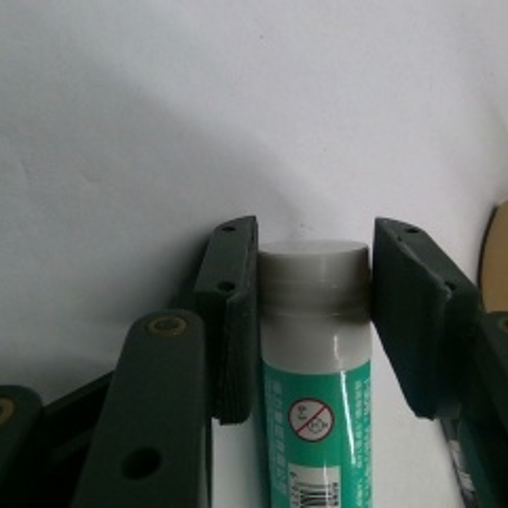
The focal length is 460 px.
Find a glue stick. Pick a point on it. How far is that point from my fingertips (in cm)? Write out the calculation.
Where the fingertips would meet: at (324, 262), depth ≈ 11.2 cm
Glue stick: at (312, 269), depth ≈ 9.1 cm
Ahead = object depth - fingertip depth = 9.1 - 11.2 = -2.1 cm
Right of the fingertips ≈ -0.4 cm
Down from the fingertips ≈ 0.1 cm
Total distance = sqrt(ahead^2 + right^2 + down^2) = sqrt((-2.1)^2 + (-0.4)^2 + 0.1^2) = 2.1 cm
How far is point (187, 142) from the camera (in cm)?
9.5
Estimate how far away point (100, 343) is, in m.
0.084
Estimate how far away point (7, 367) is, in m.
0.073
